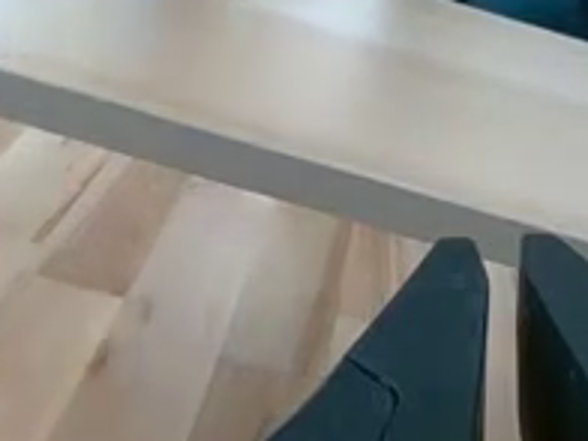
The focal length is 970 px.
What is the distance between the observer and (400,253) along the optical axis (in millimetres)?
505

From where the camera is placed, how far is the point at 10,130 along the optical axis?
0.526m

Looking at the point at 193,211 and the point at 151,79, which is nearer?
the point at 151,79

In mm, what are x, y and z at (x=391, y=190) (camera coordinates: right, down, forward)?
(23, -7, 225)

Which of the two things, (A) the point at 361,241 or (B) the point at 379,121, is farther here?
(A) the point at 361,241

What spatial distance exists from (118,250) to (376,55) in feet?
0.619

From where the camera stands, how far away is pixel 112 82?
9.25 inches

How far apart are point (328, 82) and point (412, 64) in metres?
0.045

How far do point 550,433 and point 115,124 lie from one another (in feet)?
0.526

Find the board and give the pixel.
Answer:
[187,22]

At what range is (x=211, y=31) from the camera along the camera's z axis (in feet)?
0.952

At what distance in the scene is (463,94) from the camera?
297mm

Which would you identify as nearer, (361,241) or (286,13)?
(286,13)

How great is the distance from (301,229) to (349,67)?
22.0 centimetres

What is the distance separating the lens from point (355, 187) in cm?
22.6

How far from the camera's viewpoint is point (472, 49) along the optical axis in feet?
1.120

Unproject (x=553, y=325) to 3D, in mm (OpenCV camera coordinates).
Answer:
(22, 9, 80)

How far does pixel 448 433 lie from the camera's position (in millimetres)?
64
